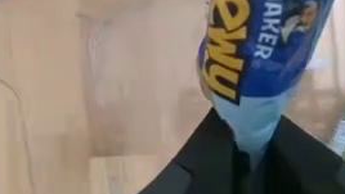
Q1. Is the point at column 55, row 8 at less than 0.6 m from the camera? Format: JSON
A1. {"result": true}

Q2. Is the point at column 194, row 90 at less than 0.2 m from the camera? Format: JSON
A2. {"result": false}

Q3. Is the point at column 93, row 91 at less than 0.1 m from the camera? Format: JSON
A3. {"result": false}

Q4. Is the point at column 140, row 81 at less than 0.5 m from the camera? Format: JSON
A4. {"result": true}

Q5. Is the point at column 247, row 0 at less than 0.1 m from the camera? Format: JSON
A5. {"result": true}

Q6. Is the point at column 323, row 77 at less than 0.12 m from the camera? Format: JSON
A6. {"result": false}

